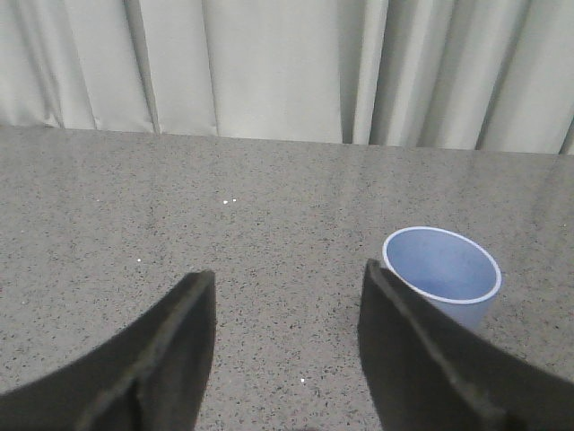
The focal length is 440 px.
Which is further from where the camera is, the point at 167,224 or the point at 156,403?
the point at 167,224

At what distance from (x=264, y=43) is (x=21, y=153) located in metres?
0.363

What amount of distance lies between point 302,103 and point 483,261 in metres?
0.404

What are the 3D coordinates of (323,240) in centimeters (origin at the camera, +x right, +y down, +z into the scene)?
(3.9, 4.9, 48.6)

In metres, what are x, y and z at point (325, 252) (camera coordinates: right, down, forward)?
(0.040, 0.061, 0.467)

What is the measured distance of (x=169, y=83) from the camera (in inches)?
24.69

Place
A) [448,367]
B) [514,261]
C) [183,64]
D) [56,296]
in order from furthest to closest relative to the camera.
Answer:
[183,64]
[514,261]
[56,296]
[448,367]

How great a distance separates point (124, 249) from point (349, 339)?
0.797ft

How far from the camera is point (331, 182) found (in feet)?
1.932

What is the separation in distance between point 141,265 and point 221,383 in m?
0.156

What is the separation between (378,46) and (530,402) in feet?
2.035

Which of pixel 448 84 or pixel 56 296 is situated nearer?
pixel 56 296

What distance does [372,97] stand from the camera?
66.9 centimetres

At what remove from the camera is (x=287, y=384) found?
0.336 m

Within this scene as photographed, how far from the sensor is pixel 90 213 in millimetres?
500

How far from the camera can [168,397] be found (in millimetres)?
80

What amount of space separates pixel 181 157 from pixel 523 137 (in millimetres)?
536

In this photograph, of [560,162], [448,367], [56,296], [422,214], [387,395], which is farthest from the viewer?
[560,162]

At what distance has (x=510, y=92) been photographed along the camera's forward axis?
0.689 m

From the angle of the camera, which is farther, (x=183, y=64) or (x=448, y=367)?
(x=183, y=64)

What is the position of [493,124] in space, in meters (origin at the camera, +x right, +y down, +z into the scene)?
(0.336, -0.116, 0.722)

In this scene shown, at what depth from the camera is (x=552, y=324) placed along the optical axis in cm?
40.1

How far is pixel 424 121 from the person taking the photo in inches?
28.06
